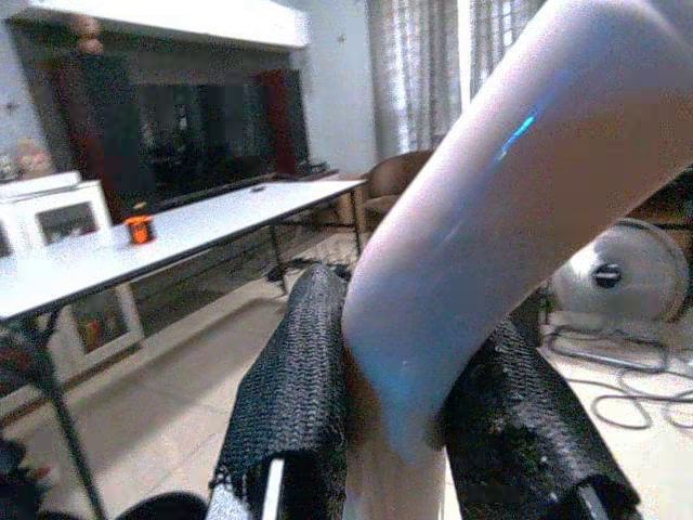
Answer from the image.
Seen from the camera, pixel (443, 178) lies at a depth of 6.3 cm.
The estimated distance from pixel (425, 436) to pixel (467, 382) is 1.5 cm.
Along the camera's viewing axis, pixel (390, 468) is 7.6 cm out.
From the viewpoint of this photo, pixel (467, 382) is 6.4 cm away.
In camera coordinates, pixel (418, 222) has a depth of 6.3 cm.
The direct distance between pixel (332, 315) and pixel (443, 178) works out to 3.0 cm.
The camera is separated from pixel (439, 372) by 6.5 cm.
